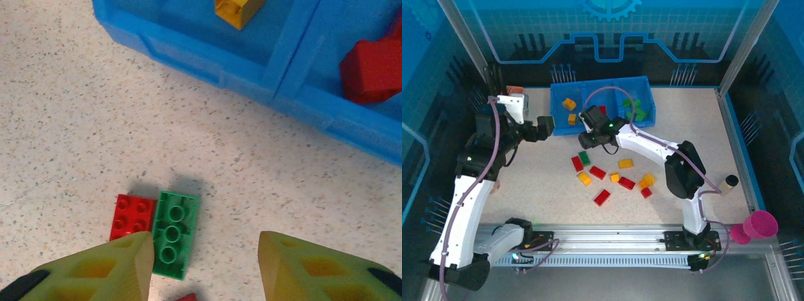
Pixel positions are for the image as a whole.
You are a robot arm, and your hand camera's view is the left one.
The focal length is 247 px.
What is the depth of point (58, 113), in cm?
24.6
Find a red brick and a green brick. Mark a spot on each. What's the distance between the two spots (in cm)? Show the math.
Red brick: pixel (132, 216), depth ≈ 20.2 cm
Green brick: pixel (174, 232), depth ≈ 19.9 cm
Gap across the image ≈ 3.8 cm
Depth gap = 20.2 - 19.9 = 0.3 cm
Distance = sqrt(gap across the image^2 + depth gap^2) = sqrt(3.8^2 + 0.3^2) = 3.8 cm
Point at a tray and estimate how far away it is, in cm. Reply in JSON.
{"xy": [189, 54], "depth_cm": 18.3}
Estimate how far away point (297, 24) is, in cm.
13.2
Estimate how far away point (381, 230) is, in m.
0.195
